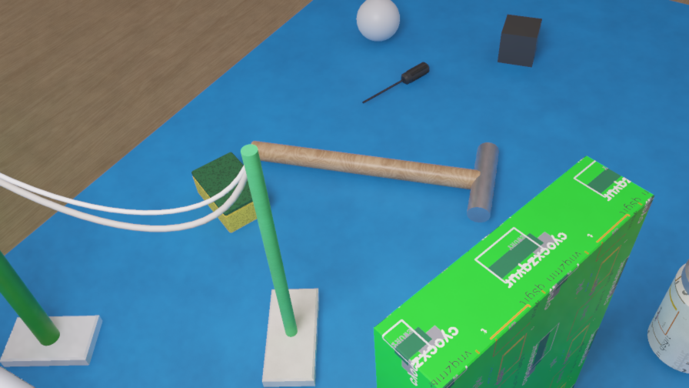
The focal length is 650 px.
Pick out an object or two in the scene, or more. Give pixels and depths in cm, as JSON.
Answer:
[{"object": "ball", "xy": [377, 19], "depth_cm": 97.5}, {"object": "screwdriver", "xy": [407, 77], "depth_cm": 93.3}, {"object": "hammer", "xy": [400, 170], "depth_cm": 80.0}, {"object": "cube", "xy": [519, 40], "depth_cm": 93.1}]

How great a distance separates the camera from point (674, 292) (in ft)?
1.903

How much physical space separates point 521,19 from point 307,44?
32.8cm

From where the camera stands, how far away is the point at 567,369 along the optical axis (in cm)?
53.8

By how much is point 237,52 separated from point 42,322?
1645mm

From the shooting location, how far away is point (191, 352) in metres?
0.671

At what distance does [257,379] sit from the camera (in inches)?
25.45

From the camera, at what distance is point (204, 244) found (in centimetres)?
76.7

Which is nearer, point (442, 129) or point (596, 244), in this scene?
point (596, 244)

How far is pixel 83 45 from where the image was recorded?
2264 millimetres

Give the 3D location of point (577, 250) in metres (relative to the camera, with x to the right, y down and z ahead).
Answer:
(0.138, 0.033, 0.387)

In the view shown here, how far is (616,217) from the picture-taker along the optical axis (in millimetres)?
402

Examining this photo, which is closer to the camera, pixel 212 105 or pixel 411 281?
pixel 411 281

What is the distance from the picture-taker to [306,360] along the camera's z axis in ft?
2.100

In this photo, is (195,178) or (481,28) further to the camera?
(481,28)

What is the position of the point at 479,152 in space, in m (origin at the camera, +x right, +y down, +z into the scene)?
(0.168, -0.052, 0.813)

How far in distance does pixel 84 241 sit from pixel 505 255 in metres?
0.568

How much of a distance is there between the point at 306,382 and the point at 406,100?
44.7cm
